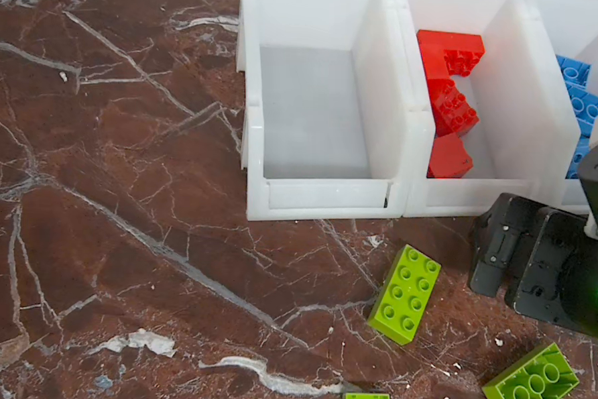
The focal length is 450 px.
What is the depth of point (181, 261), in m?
0.332
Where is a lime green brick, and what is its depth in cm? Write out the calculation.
Pixel: (412, 274)
Edge pixels: (387, 336), (423, 254)
Size in pixels = √((423 − 387)² + (336 − 254)²) = 90 px
True size ≈ 6.7 cm
Distance from the camera = focal length × true size ÷ size in pixels = 450 × 6.7 ÷ 90 = 33.5 cm
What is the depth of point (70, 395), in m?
0.289
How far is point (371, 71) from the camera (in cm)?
37.9
